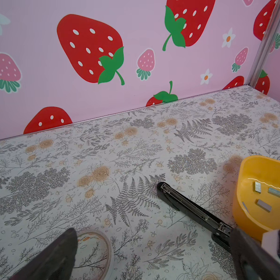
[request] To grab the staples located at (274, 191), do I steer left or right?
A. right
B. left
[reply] A
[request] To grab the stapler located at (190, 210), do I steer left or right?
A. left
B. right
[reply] B
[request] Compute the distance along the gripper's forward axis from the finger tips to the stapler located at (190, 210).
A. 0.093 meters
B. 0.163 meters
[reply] B
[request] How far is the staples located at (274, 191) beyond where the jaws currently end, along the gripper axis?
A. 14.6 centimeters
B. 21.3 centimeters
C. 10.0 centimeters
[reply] B
